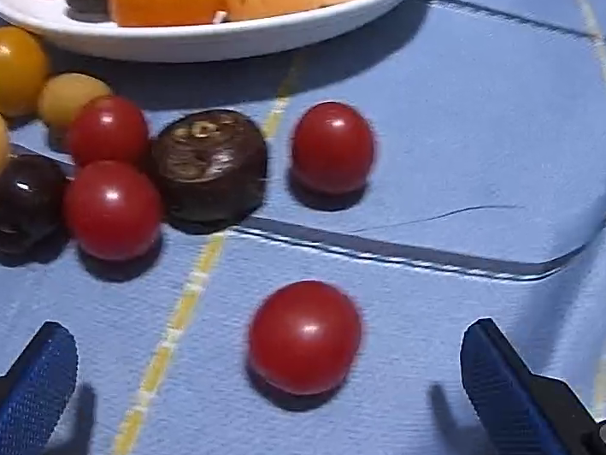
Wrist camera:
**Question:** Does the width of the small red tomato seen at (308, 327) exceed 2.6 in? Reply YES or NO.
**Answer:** NO

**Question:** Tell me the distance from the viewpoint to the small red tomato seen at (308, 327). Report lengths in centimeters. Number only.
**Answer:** 12

